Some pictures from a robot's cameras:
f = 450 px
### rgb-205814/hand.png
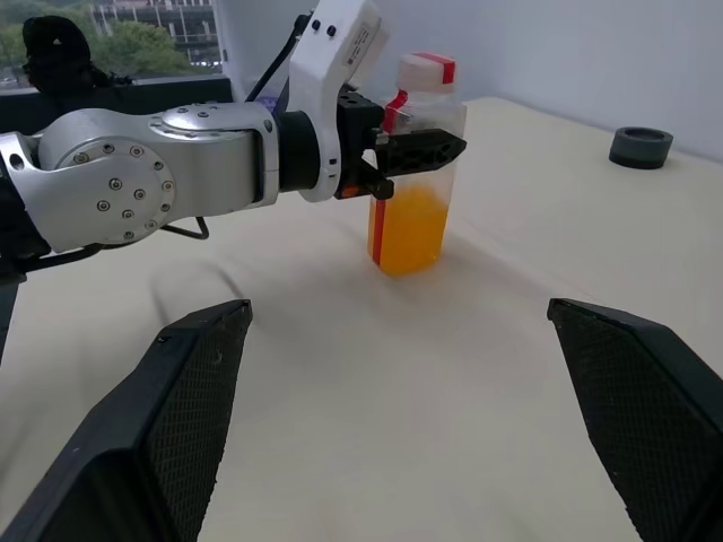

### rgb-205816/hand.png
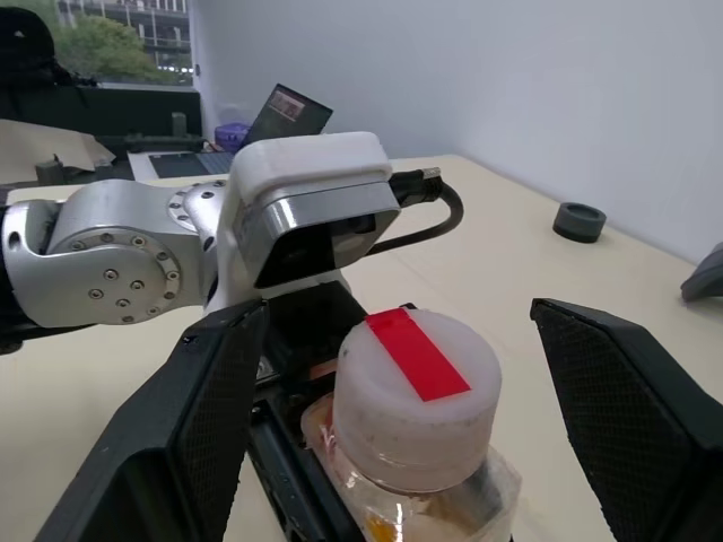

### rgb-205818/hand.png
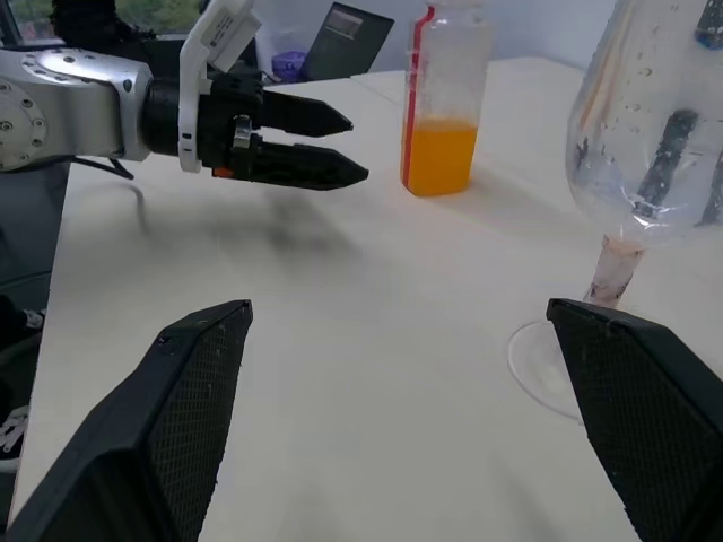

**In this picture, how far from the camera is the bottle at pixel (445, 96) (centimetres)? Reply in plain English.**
The camera is separated from the bottle at pixel (445, 96) by 33.0 cm.

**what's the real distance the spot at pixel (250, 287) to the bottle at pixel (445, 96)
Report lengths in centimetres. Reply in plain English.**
The segment joining the spot at pixel (250, 287) and the bottle at pixel (445, 96) has a length of 20.1 cm.

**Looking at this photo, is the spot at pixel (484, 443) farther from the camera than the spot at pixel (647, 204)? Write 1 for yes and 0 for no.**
1

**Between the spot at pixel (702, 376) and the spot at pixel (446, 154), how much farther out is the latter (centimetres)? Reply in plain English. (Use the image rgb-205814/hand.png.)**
The additional distance from the camera to the spot at pixel (446, 154), beyond the spot at pixel (702, 376), is 24.0 cm.

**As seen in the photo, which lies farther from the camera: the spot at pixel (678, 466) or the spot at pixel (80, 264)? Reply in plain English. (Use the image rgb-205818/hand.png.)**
For the spot at pixel (678, 466) versus the spot at pixel (80, 264), the deeper object is the spot at pixel (80, 264).

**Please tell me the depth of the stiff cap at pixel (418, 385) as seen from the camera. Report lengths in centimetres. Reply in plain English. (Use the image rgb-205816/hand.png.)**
The depth at the stiff cap at pixel (418, 385) is 9.3 cm.

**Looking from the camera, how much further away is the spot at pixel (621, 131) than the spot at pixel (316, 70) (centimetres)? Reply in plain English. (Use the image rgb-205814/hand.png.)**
The depth of the spot at pixel (621, 131) exceeds that of the spot at pixel (316, 70) by 30.4 cm.

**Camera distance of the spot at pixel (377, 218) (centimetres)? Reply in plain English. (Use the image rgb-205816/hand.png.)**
The depth at the spot at pixel (377, 218) is 12.4 cm.

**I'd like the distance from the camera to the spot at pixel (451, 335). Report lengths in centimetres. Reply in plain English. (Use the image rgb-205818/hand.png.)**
Seen from the camera, the spot at pixel (451, 335) lies at a depth of 25.0 cm.

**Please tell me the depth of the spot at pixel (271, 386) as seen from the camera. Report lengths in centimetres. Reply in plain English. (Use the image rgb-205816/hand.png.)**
From the look of it, the spot at pixel (271, 386) is 14.4 cm from the camera.

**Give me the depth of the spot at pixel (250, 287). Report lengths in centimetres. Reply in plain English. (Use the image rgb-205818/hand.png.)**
The camera is separated from the spot at pixel (250, 287) by 28.4 cm.

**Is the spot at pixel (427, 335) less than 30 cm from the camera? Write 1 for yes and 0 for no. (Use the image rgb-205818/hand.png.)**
1

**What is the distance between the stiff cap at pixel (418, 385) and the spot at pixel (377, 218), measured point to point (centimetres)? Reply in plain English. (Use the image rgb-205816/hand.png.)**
Going straight from the stiff cap at pixel (418, 385) to the spot at pixel (377, 218) covers 5.0 cm.

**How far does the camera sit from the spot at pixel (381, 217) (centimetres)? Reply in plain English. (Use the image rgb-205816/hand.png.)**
The spot at pixel (381, 217) appears at a camera distance of 12.4 cm.

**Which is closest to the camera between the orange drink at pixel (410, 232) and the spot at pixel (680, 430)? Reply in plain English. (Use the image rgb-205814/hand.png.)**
Comparing the orange drink at pixel (410, 232) and the spot at pixel (680, 430), the smaller distance from the camera belongs to the spot at pixel (680, 430).

